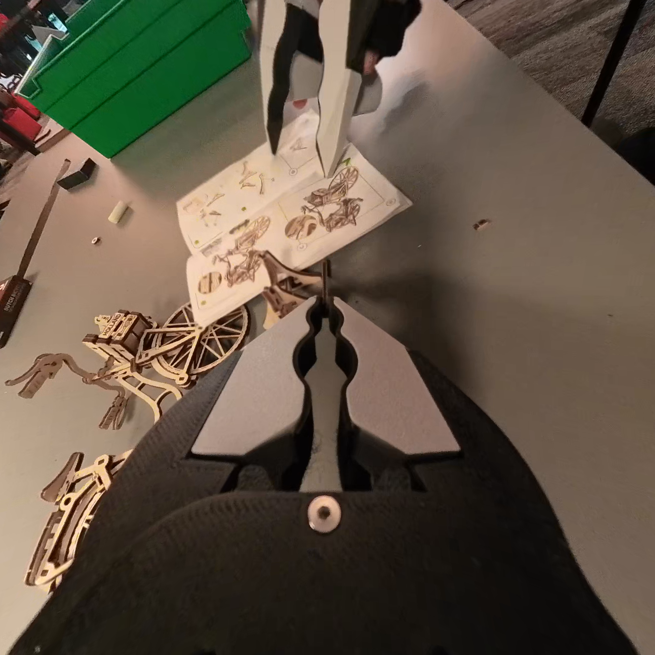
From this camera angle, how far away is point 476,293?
0.473 feet

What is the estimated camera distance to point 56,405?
0.785ft

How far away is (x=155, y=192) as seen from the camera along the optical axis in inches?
12.80

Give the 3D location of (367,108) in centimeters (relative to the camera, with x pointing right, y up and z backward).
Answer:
(3.0, 16.6, -20.8)

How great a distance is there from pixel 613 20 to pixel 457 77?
159.7 cm

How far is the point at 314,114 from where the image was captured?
265 millimetres

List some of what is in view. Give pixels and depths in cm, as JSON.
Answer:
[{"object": "long dark strip", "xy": [39, 227], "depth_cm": 42.4}, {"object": "black block", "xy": [76, 175], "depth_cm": 42.1}, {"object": "grey table", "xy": [496, 319], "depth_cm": 13.6}, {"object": "small nut", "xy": [96, 240], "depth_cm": 32.9}, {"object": "booklet", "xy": [283, 219], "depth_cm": 22.3}, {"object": "white peg", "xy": [118, 212], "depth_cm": 32.8}]

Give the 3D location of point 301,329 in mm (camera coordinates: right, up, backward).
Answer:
(-10, -1, -106)

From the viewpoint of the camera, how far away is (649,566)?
9.0 centimetres

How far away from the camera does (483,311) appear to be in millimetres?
140

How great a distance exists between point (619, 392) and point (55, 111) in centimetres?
61.3

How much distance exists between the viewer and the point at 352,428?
0.232 feet

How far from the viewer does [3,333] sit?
31.8 centimetres

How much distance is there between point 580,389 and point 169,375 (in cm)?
21.5

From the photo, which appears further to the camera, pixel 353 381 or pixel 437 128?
pixel 437 128

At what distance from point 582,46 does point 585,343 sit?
164.5 centimetres

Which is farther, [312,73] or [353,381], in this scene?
[312,73]

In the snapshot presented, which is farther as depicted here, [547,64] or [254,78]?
[547,64]
